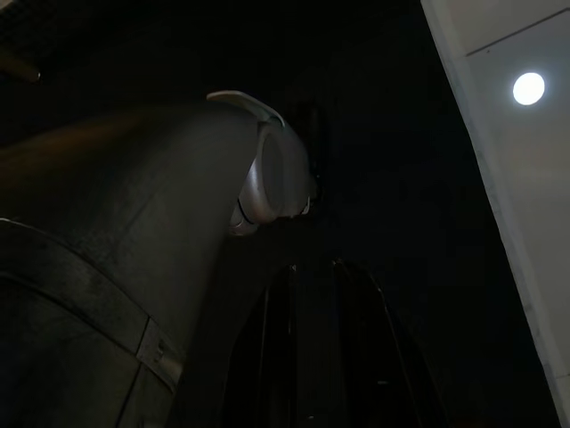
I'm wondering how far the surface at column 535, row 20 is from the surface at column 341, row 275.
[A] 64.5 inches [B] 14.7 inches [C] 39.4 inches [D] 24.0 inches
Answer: [D] 24.0 inches
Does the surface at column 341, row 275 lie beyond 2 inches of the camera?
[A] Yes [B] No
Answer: [A] Yes
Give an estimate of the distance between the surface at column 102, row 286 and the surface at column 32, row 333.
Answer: 0.8 inches
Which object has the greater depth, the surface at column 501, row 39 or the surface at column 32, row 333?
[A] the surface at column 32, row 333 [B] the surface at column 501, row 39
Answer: [B] the surface at column 501, row 39
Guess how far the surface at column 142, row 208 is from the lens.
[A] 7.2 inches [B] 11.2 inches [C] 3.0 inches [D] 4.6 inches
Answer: [D] 4.6 inches
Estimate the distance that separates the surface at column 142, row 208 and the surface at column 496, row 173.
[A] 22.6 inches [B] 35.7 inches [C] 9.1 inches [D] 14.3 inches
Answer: [A] 22.6 inches
